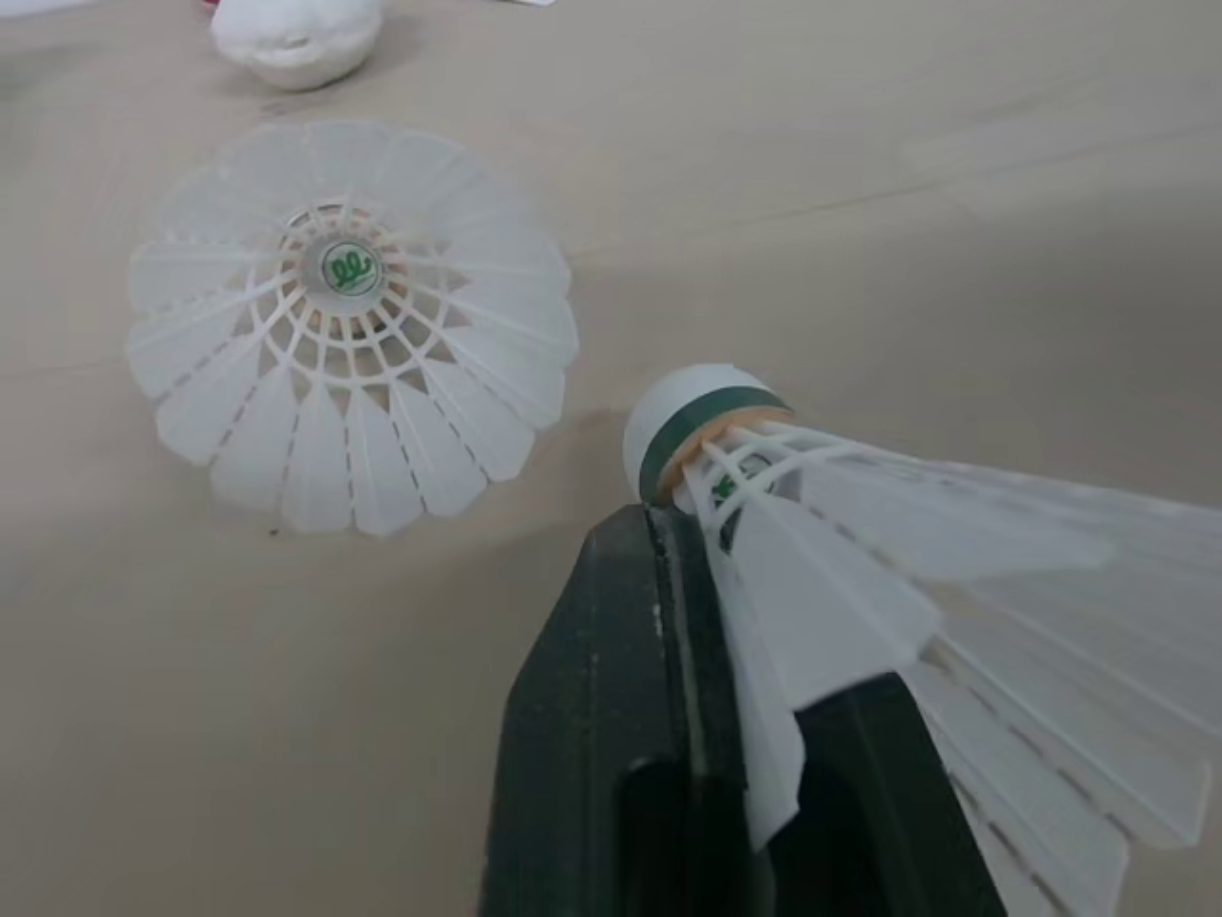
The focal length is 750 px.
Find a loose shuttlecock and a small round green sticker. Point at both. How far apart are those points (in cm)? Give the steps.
Loose shuttlecock: pixel (350, 323), depth ≈ 13.6 cm
Small round green sticker: pixel (346, 270), depth ≈ 13.6 cm
Difference across the image ≈ 1.0 cm
Depth difference = 13.6 − 13.6 = 0.0 cm
Distance = √(difference across the image² + depth difference²) = √(1.0² + 0.0²) = 1.0 cm
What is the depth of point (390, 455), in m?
0.12
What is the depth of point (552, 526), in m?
0.11
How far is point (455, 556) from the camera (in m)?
0.11
